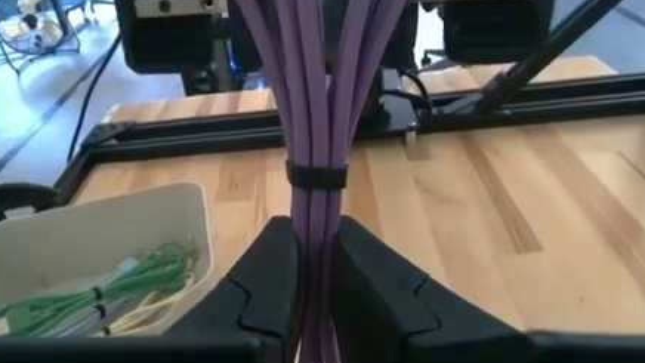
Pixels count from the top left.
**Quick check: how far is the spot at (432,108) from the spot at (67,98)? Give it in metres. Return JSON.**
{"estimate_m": 2.961}

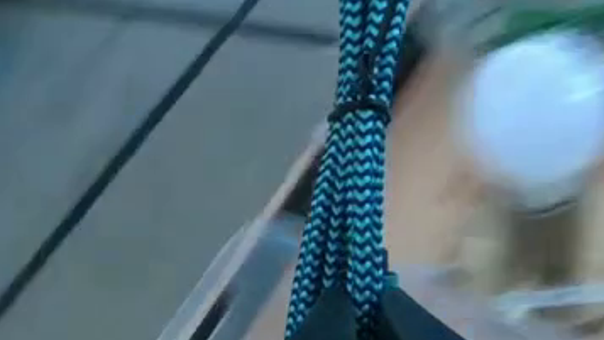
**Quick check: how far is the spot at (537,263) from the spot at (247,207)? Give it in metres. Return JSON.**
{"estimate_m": 1.308}

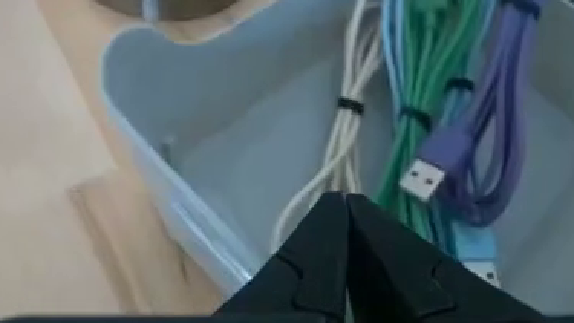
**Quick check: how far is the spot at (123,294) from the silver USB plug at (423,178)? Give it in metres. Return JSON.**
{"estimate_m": 0.114}

